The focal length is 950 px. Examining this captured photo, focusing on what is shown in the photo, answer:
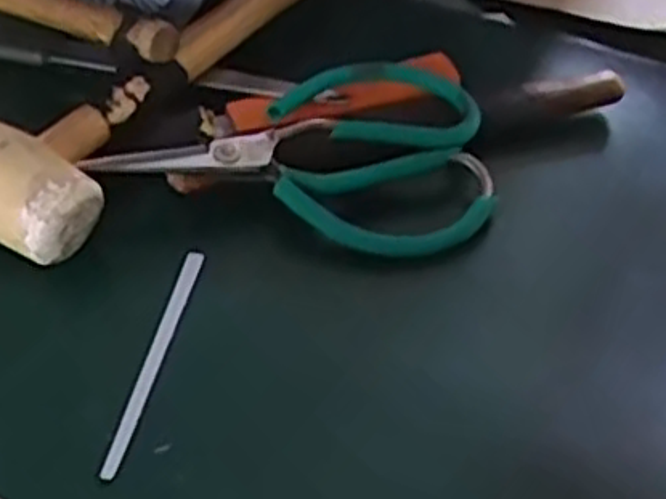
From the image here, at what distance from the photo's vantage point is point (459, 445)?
0.359m

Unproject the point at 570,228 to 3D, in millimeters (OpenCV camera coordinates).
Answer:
(109, -10, 436)

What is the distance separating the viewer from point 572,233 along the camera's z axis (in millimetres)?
436

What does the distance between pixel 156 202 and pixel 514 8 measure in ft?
0.858

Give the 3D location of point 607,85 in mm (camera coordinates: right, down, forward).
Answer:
(135, -81, 470)

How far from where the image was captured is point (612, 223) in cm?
43.8

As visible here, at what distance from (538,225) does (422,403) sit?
11.5 centimetres

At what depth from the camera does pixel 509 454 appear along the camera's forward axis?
358 mm

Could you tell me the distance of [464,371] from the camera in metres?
0.381

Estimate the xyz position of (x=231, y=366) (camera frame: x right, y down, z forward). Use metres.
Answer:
(-0.039, 0.046, 0.368)

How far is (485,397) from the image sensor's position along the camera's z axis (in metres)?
0.374

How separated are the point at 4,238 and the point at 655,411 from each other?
0.892ft

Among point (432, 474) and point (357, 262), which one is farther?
point (357, 262)

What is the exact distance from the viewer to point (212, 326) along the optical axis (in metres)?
0.381

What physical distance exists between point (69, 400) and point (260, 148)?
5.48 inches

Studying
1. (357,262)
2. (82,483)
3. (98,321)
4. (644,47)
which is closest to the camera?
(82,483)

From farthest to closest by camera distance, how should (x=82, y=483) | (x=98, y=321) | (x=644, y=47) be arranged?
(x=644, y=47), (x=98, y=321), (x=82, y=483)

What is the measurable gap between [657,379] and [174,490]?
199mm

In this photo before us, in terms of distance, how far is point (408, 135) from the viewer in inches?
17.11

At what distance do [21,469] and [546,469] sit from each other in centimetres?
19.3

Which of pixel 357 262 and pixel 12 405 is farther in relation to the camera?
pixel 357 262

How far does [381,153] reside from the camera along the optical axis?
435 mm

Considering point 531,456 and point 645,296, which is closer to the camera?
point 531,456
